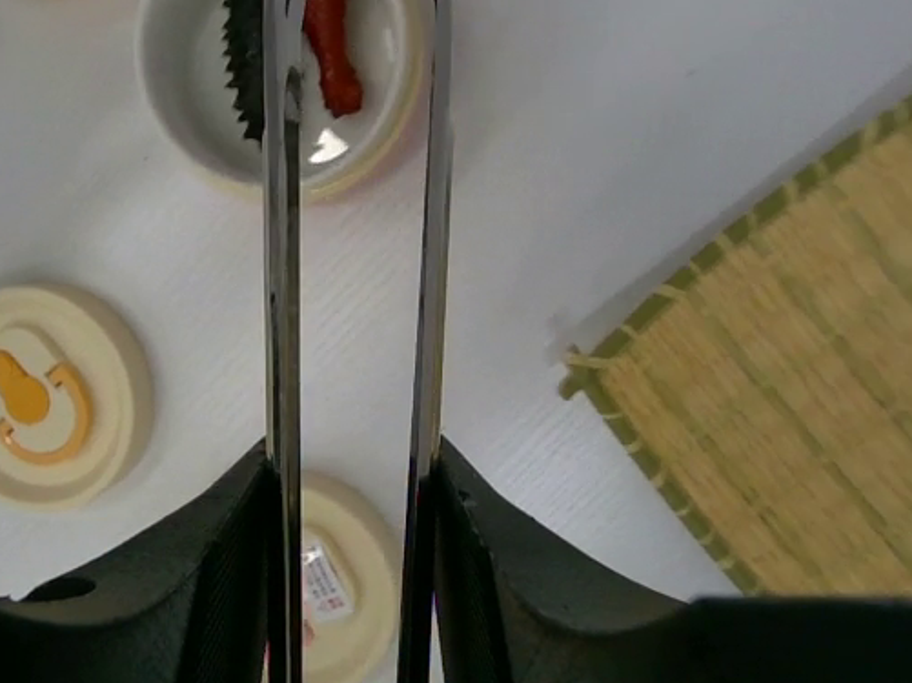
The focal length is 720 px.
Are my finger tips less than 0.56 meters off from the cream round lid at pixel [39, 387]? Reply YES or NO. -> YES
